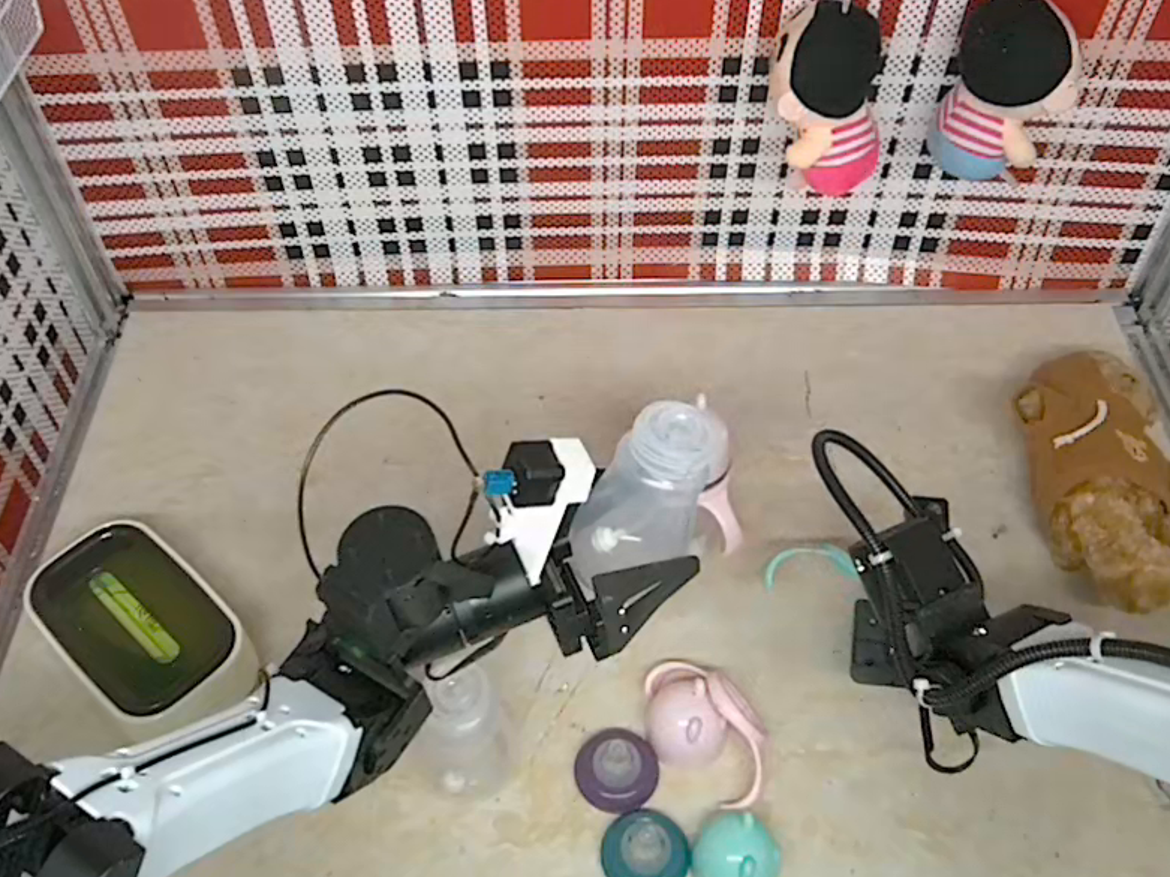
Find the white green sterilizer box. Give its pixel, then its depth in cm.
(141, 631), 91.6 cm
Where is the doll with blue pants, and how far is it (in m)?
(1020, 54), 0.939 m
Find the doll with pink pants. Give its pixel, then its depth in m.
(826, 71), 0.960 m
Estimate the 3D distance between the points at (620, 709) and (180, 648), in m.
0.37
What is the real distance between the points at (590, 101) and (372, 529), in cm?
61.4
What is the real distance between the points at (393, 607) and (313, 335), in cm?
66.4
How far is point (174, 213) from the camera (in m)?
1.20
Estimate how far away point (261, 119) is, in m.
1.11
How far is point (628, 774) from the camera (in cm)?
88.0
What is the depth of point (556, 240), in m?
1.26
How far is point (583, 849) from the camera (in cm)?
85.7
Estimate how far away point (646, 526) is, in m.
0.74
